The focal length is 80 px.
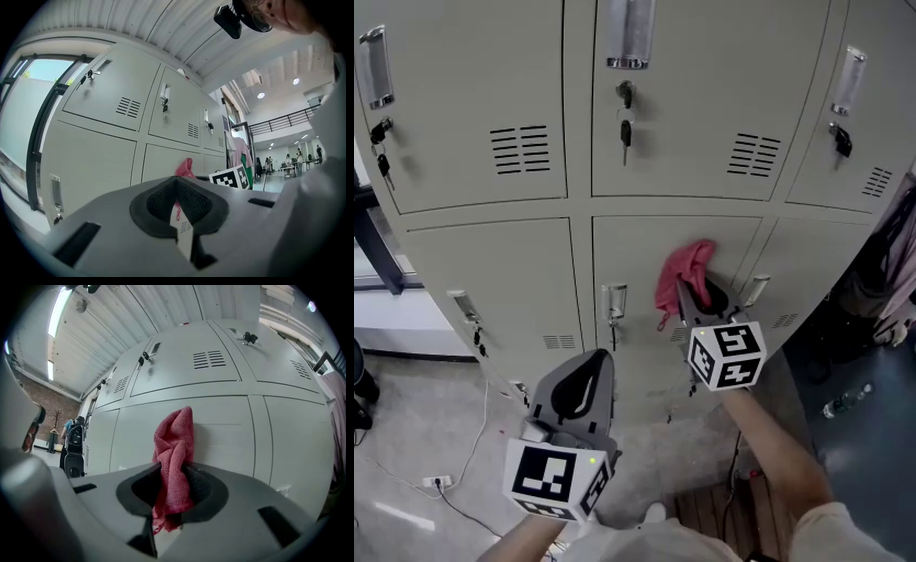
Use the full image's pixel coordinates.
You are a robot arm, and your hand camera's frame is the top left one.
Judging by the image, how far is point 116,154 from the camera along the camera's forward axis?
196 mm

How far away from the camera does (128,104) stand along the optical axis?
240mm

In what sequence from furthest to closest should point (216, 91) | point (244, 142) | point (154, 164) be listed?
point (216, 91)
point (244, 142)
point (154, 164)

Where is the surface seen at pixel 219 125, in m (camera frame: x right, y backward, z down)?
(0.352, -0.581, -0.097)

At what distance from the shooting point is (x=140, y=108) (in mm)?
262

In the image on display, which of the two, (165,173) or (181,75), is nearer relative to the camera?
(165,173)

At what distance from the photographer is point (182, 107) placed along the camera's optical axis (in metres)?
0.38

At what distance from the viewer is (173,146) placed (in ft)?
1.01

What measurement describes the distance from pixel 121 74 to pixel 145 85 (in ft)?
0.35

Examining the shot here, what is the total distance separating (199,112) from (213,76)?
1318 millimetres

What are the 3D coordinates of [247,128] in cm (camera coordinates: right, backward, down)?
(261.3, -228.9, -32.8)

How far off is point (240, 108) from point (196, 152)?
213.06 inches

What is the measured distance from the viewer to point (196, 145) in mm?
384

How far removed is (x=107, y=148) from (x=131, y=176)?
0.10 m

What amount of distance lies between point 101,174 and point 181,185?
0.699 feet

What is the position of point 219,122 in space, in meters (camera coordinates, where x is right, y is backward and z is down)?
(0.358, -0.589, -0.120)

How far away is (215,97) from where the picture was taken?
5.869 ft

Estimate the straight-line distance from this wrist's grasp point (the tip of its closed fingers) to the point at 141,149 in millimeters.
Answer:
169

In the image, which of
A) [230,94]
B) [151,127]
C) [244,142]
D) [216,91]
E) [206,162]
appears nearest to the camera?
[151,127]

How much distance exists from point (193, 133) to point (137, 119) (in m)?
0.26

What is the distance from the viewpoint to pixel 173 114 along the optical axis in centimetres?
33.8

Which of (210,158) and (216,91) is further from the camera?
(216,91)

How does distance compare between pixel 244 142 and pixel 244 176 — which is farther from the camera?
pixel 244 142

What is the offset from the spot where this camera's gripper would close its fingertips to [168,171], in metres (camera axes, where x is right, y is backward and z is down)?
(-0.025, -0.166, 0.067)

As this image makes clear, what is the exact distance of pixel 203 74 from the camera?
1.28m

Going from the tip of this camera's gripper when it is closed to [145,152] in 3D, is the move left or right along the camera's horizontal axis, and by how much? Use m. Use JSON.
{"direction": "left", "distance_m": 0.096}

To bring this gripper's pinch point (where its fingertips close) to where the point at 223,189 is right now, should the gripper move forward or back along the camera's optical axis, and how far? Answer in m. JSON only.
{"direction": "back", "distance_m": 0.041}
